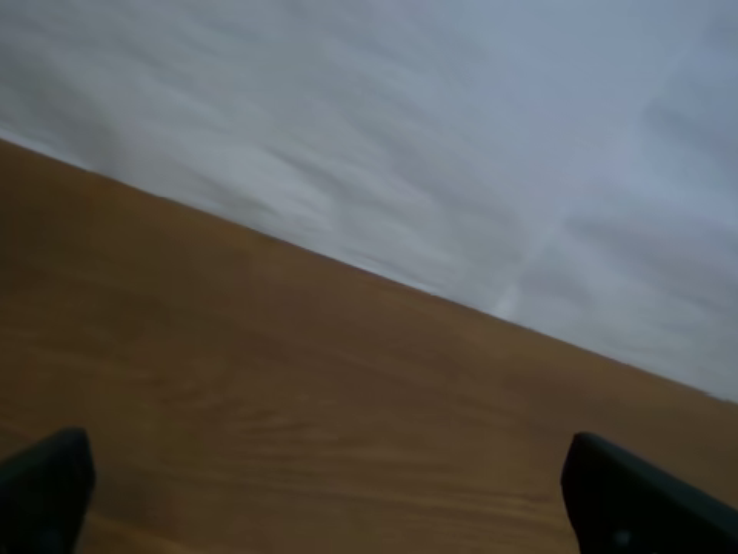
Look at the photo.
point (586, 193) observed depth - 59.8 centimeters
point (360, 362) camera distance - 52.9 centimeters
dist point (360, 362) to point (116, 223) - 32.1 centimeters
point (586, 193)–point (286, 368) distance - 39.5 centimeters
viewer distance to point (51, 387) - 36.8 centimeters
